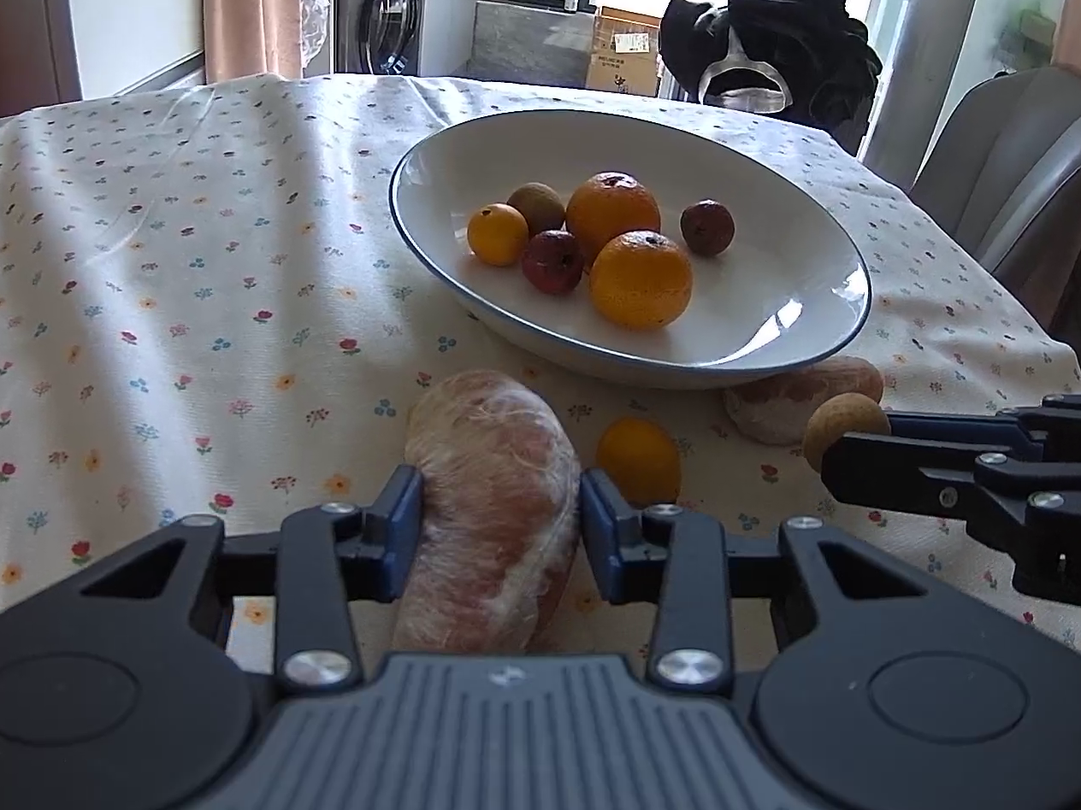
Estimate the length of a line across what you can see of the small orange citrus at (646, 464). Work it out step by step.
Physical size ≈ 3.0 cm
Edge pixels: (610, 426), (677, 497)
Size in pixels = √((677 - 610)² + (497 - 426)²) = 98 px
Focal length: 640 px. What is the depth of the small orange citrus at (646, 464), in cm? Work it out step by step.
Depth = focal length × physical size / size in pixels = 640 × 3.0 / 98 = 19.6 cm
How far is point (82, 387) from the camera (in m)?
0.18
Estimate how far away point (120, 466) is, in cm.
16.5
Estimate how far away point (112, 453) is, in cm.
16.8
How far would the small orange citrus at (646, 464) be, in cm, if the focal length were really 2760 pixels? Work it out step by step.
Depth = focal length × physical size / size in pixels = 2760 × 3.0 / 98 = 84.5 cm
